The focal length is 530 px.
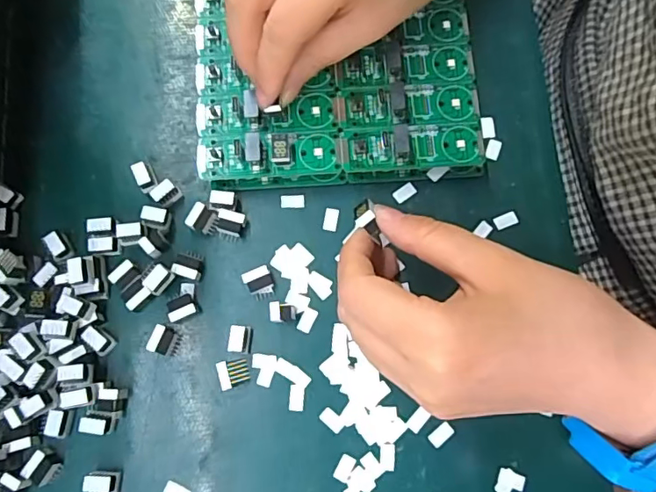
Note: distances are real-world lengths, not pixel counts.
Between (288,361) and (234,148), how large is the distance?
10.5 cm

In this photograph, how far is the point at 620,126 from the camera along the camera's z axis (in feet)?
0.780

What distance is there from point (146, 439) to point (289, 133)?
157mm

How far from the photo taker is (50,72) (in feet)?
0.936

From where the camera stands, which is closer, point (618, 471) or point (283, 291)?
point (618, 471)

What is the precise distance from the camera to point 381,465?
0.240 meters

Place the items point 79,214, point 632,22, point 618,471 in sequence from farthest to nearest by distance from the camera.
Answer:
point 79,214
point 632,22
point 618,471

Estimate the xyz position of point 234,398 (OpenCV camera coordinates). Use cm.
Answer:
(-4.3, 7.1, 24.7)

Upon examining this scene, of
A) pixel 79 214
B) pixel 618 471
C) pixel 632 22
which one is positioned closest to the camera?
pixel 618 471

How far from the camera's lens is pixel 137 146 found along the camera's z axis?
275mm

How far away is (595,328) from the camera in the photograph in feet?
0.640

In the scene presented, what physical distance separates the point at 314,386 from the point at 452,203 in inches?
4.43

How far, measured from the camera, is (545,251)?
261 mm

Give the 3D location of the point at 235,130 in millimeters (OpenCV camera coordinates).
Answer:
(-45, -56, 260)

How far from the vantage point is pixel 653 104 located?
213 mm

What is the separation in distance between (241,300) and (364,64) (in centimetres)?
13.1

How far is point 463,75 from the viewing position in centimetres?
26.6

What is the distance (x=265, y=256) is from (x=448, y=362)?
11.4cm

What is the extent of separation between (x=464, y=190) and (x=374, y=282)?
97mm

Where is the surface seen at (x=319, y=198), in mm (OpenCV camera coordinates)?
(-4, -24, 270)

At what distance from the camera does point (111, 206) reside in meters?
0.268

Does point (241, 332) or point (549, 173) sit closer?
point (241, 332)
